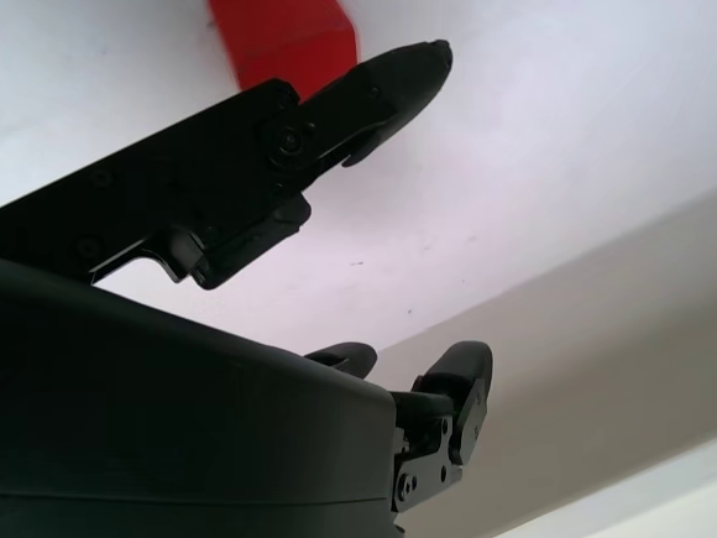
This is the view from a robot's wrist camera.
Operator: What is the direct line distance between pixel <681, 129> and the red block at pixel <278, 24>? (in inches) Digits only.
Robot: 14.5
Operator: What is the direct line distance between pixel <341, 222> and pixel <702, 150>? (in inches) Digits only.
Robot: 13.8
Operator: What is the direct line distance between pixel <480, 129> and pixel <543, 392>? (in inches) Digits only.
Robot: 15.3
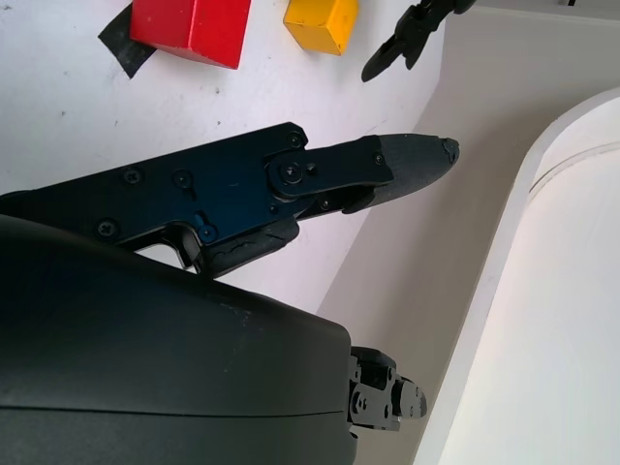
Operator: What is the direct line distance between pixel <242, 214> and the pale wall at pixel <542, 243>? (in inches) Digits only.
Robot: 34.4
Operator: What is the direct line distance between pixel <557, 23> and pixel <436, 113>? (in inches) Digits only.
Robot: 20.0
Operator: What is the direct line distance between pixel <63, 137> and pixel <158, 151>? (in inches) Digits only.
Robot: 2.5
